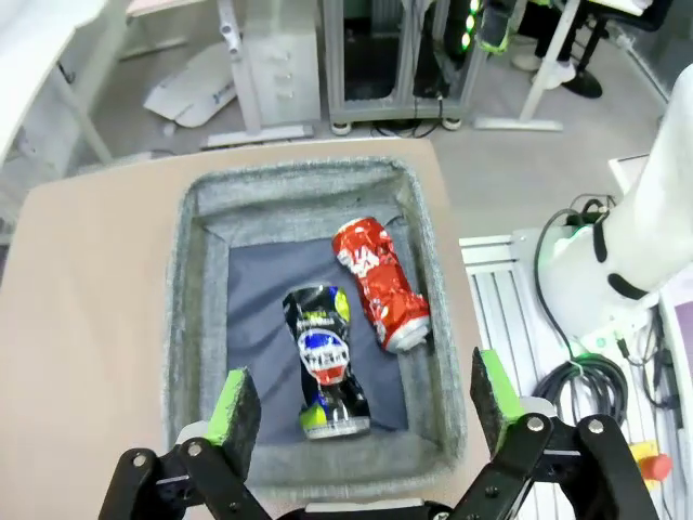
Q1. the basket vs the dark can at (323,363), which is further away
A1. the basket

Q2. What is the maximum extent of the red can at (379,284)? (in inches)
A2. 5.1 inches

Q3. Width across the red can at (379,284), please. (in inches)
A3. 1.7 inches

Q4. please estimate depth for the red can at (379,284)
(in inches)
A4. 13.6 inches

